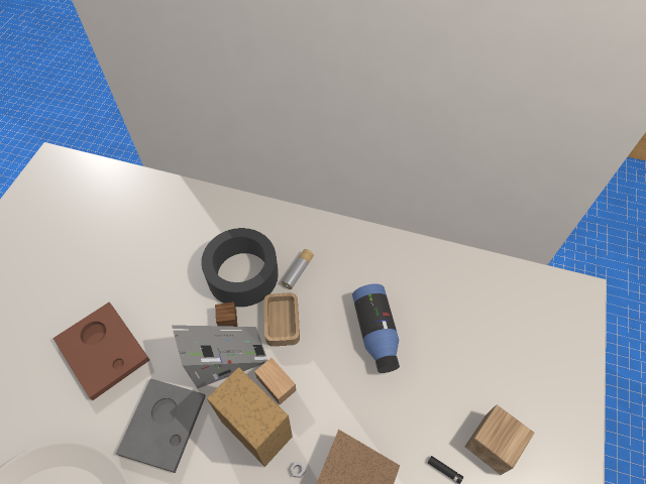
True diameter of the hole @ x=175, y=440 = 1.4 cm
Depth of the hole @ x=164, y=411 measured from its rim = 0.4 cm
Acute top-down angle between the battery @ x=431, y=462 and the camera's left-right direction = 33 degrees
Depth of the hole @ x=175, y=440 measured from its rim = 0.5 cm
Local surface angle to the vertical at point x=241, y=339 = 47 degrees
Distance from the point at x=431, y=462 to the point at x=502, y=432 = 9.4 cm
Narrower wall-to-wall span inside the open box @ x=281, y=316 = 3.8 cm
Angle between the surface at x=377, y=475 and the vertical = 63 degrees
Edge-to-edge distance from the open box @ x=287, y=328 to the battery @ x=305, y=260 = 1.3 cm
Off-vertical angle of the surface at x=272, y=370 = 90 degrees
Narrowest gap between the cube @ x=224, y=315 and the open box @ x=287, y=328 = 4.0 cm
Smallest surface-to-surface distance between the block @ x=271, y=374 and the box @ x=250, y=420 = 1.7 cm
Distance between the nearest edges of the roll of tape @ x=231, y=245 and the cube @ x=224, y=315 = 0.5 cm
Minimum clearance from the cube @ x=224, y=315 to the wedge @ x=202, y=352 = 1.0 cm
